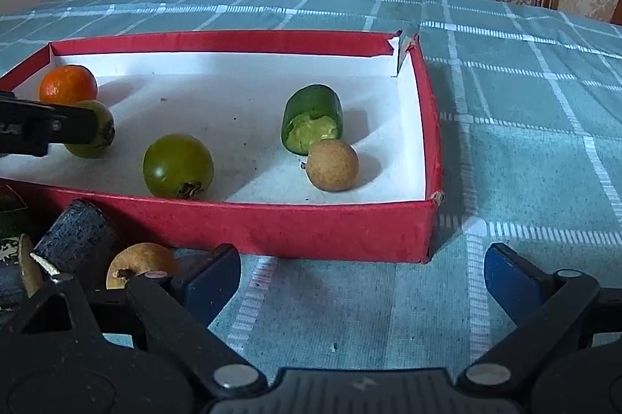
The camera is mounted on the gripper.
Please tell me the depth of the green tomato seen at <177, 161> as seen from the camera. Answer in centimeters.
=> Maybe 18 centimeters.
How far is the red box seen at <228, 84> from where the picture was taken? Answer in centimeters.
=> I'd say 30 centimeters.
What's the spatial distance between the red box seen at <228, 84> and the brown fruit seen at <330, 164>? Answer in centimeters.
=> Around 14 centimeters, point to point.
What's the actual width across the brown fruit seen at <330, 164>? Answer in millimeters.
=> Something like 26 millimeters.
